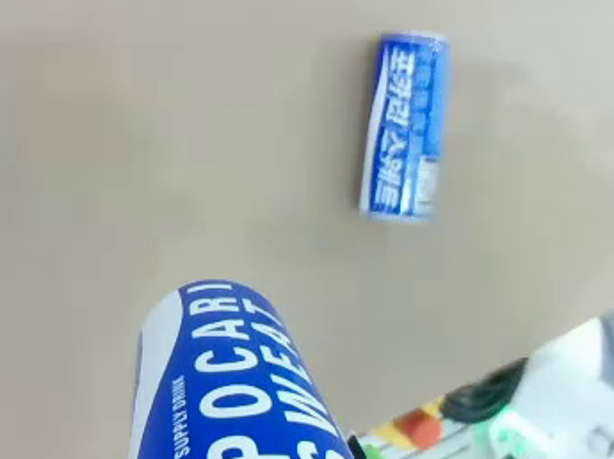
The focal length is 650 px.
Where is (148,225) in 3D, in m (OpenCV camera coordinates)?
(-0.104, -0.004, 0.420)

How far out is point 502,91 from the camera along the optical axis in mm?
533

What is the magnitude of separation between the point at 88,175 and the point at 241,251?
12.0 centimetres

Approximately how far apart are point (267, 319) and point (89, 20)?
0.29m

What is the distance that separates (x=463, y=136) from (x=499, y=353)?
8.13 inches

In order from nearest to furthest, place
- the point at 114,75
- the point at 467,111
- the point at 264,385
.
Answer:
1. the point at 264,385
2. the point at 114,75
3. the point at 467,111

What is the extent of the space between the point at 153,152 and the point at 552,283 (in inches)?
15.72

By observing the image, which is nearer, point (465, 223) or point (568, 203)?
point (465, 223)

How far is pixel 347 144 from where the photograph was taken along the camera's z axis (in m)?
0.48

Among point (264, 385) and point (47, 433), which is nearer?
point (264, 385)

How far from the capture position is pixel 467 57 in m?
0.51

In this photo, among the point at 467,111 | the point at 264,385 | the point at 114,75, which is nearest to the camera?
the point at 264,385

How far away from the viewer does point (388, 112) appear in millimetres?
445

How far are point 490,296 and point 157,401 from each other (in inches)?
18.65

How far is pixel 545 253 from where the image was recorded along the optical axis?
588mm

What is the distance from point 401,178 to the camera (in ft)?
1.47

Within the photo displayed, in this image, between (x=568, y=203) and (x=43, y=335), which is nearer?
(x=43, y=335)

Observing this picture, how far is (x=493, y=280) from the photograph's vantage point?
564 millimetres

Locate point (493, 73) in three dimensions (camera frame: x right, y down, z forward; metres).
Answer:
(0.159, -0.133, 0.524)

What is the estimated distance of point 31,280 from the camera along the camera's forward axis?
0.39 meters

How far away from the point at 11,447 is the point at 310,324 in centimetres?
23.9

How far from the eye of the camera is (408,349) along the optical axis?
0.53 meters

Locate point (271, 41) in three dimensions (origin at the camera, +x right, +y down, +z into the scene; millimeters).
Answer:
(-22, -130, 436)
